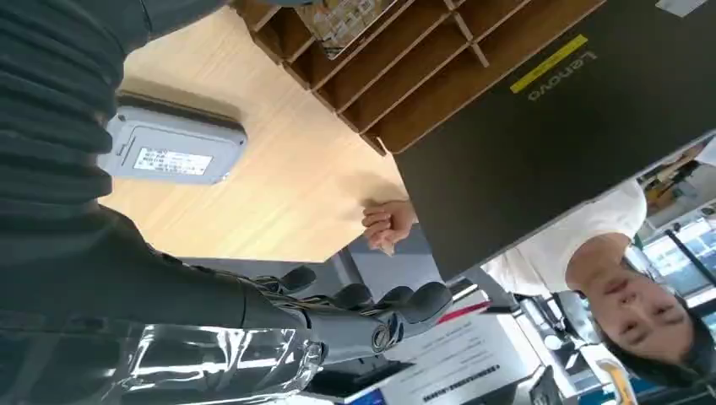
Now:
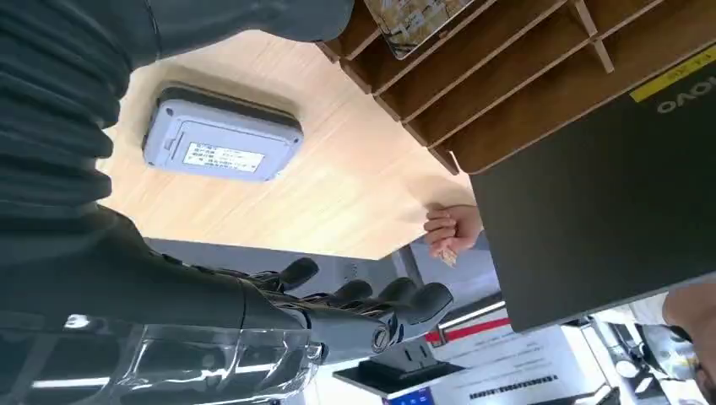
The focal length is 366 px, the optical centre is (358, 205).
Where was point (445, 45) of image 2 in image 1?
[365, 49]
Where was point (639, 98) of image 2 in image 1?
[516, 90]
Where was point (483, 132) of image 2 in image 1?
[401, 119]
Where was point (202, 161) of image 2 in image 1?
[152, 166]
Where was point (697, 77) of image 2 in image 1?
[551, 72]
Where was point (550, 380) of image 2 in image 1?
[494, 370]
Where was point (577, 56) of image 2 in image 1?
[462, 56]
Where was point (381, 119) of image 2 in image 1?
[318, 119]
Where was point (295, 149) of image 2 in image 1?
[240, 151]
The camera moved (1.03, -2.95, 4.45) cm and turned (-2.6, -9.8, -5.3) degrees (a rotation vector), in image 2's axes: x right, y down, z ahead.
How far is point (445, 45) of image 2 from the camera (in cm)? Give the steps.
In image 1: (365, 49)
Lens distortion: small
With the camera's turn undone = (365, 49) rotated by (2.6, 9.8, 5.3) degrees = (445, 30)
Parallax in y = 30 − 45 = -15 px
Pixels from centre = 30 − 205 = -175 px
Depth = (focal length × move down − pixels from centre × move ahead) / parallax = (366 × (-2.95) − (-175) × 4.45) / (-15) = (-1079.7 − (-778.75)) / (-15) = -300.95 / (-15) = 20.1 cm
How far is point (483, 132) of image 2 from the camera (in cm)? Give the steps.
In image 1: (401, 119)
Lens distortion: small
With the camera's turn undone = (401, 119) rotated by (2.6, 9.8, 5.3) degrees = (476, 105)
Parallax in y = 105 − 132 = -27 px
Pixels from centre = 105 − 205 = -100 px
Depth = (focal length × move down − pixels from centre × move ahead) / parallax = (366 × (-2.95) − (-100) × 4.45) / (-27) = (-1079.7 − (-445)) / (-27) = -634.7 / (-27) = 23.5 cm
